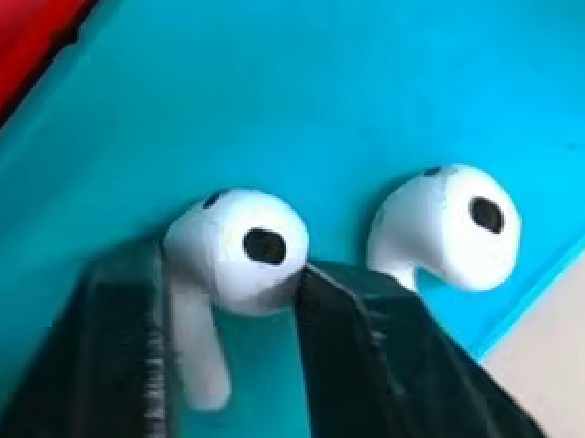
(1) How wide must the gripper open to fit around the glossy white rounded earbud case at (448, 222)?
Solution: Approximately 20mm.
